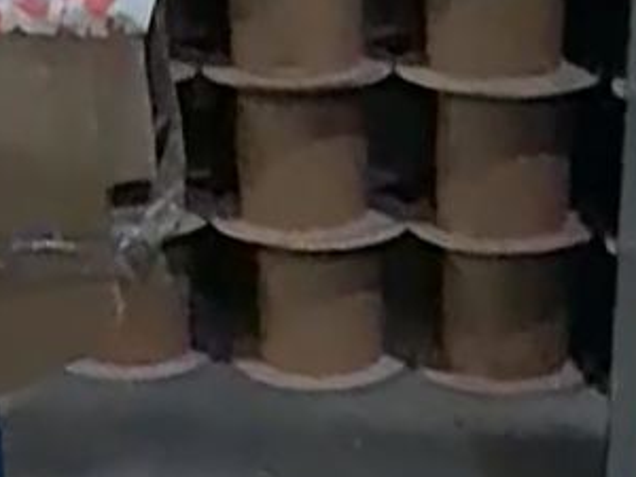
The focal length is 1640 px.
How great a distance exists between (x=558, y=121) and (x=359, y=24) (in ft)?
1.252

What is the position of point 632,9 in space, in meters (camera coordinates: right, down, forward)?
(0.457, -0.333, 2.416)

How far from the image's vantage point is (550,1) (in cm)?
262.6

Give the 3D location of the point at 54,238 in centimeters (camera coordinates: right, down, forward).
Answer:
(-23.6, 0.0, 145.5)

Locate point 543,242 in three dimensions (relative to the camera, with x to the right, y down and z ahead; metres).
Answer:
(0.399, 0.008, 2.930)

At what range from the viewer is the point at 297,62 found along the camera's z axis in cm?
290.1

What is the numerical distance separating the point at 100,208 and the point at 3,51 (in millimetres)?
163

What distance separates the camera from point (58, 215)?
1451 mm

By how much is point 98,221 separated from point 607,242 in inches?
61.54

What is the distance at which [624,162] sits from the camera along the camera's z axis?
9.045ft

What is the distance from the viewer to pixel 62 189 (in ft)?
4.805

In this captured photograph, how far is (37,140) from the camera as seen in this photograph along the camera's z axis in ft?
4.744

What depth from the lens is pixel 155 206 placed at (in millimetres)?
1488

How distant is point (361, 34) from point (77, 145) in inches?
57.73

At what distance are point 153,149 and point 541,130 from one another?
58.92 inches

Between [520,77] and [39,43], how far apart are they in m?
1.513

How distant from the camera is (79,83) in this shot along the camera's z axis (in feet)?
4.672

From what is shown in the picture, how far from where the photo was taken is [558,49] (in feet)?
8.843
